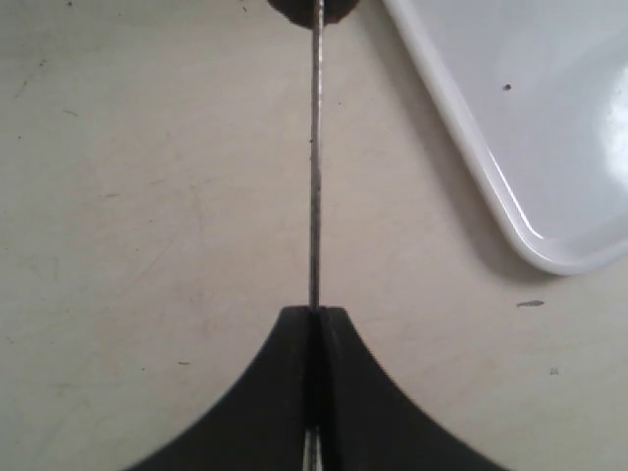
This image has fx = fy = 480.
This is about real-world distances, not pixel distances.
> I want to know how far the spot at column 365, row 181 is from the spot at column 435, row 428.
0.178m
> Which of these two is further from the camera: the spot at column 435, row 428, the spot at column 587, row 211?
The spot at column 587, row 211
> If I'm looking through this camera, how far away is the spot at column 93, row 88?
0.238m
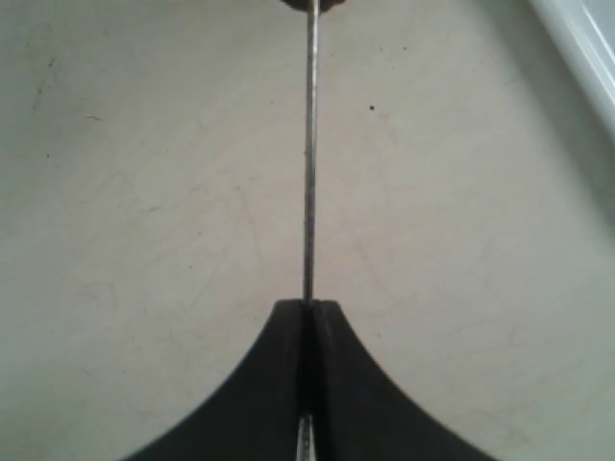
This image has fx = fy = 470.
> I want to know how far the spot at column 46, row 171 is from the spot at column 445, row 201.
0.165m
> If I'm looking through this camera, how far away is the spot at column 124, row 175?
0.198m
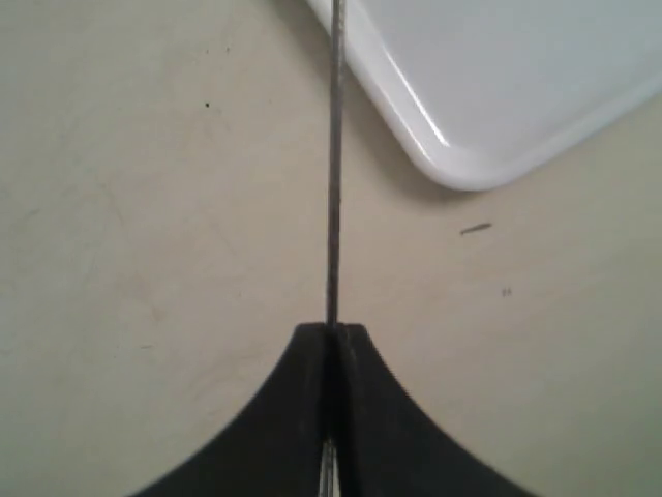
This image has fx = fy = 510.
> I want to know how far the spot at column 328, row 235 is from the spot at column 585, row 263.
0.114m
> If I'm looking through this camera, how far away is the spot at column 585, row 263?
0.225m
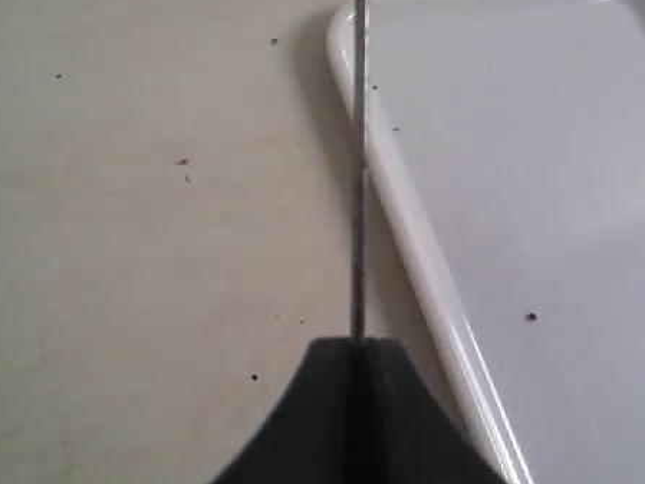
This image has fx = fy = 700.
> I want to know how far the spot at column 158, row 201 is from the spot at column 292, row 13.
0.111m
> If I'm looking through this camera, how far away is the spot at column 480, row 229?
0.293m
